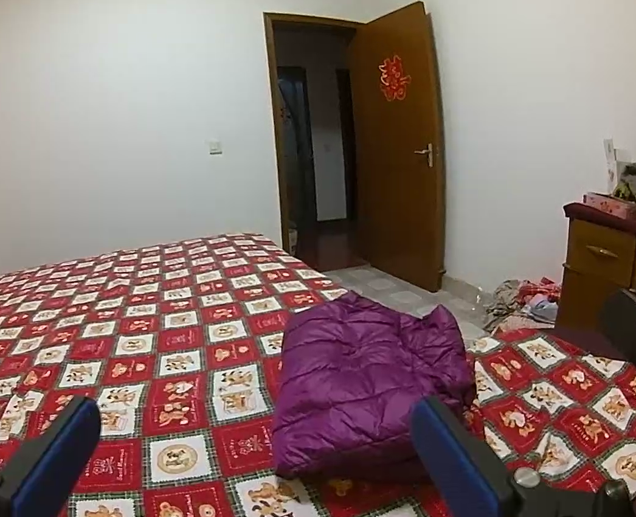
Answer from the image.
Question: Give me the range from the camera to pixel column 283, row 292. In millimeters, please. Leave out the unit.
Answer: 925

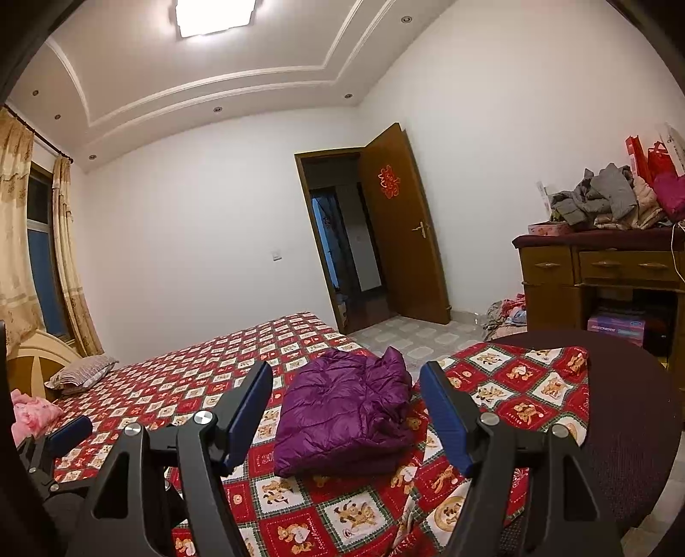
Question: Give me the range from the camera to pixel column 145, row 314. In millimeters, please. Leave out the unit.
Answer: 2051

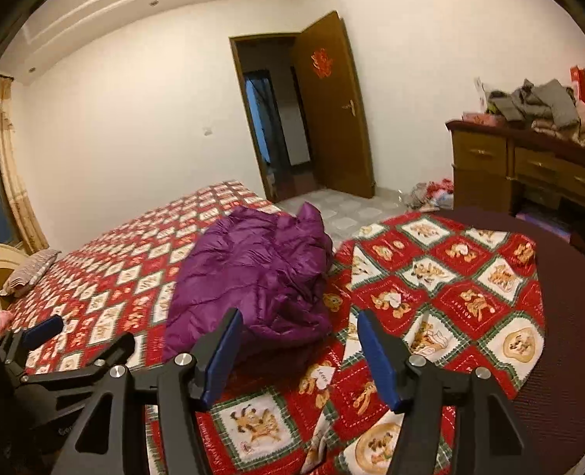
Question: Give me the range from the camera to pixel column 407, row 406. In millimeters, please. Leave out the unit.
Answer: 58

